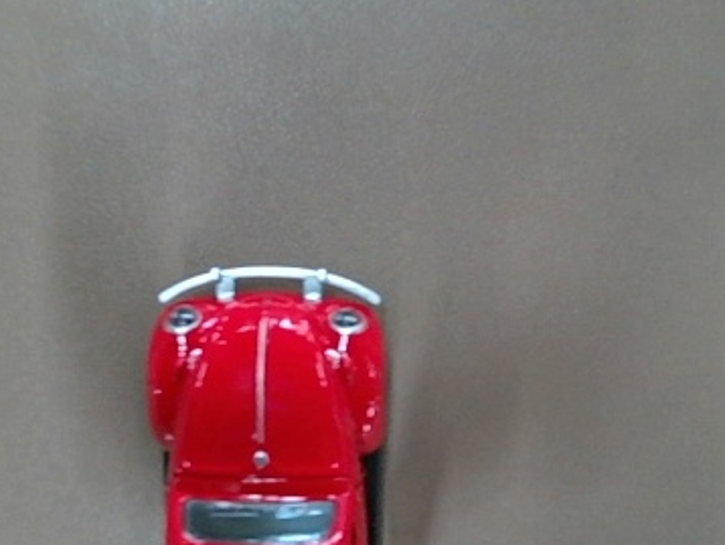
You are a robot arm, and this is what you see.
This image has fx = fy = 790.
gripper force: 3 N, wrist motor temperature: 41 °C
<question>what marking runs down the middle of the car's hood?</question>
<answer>a thin silvery line</answer>
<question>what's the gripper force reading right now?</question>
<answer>the gripper force is reading 3 N.</answer>
<question>Looking at this photo, is the toy seen at x=262, y=495 farther from the camera than the surface at x=691, y=402?</question>
<answer>No.</answer>
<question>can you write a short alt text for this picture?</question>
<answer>a shiny red toy car seen from above on a brownish surface.</answer>
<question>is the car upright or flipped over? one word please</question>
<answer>upright</answer>
